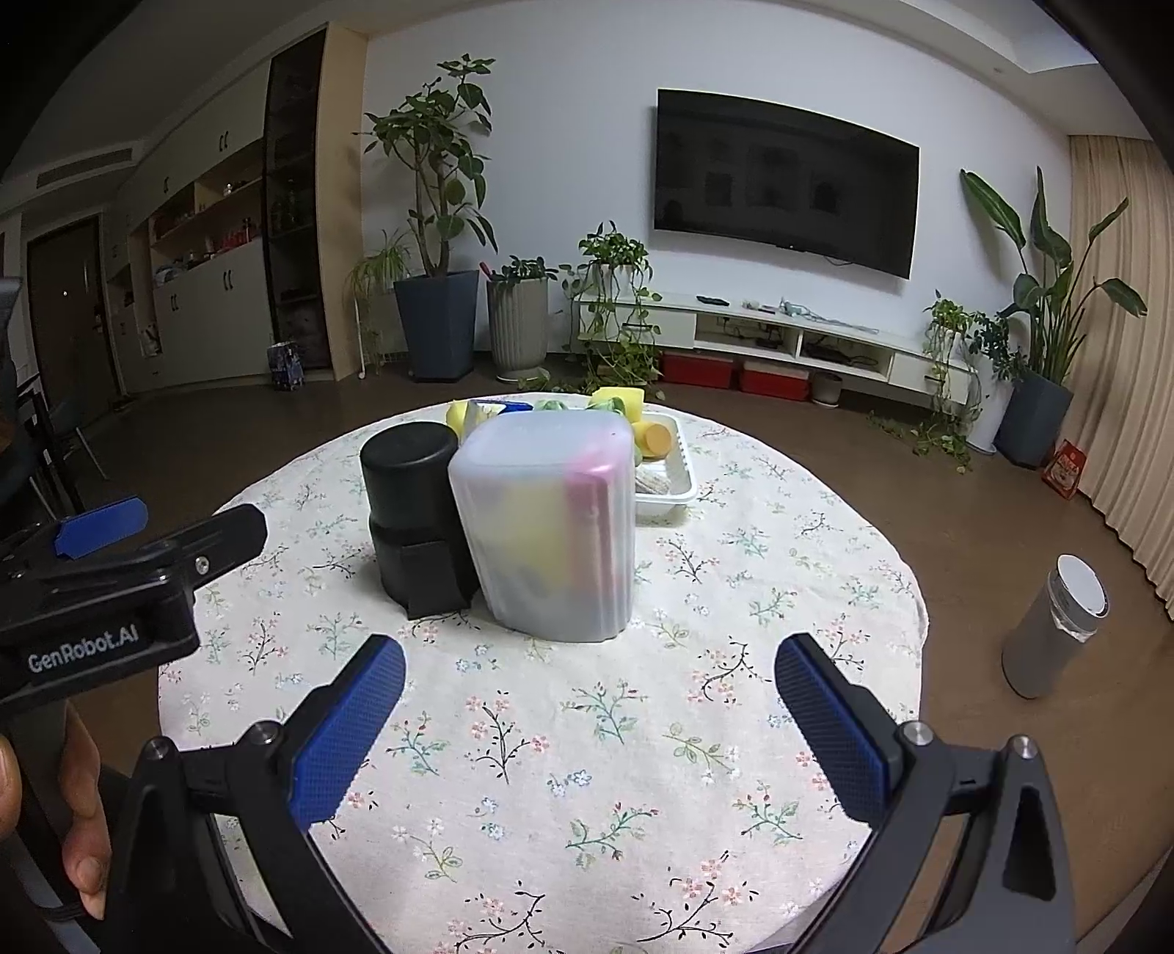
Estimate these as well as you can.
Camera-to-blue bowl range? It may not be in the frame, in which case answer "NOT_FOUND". NOT_FOUND
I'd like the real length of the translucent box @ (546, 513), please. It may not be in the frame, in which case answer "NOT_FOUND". Around 5.9 inches, longest side.
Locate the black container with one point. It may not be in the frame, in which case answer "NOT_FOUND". (411, 500)
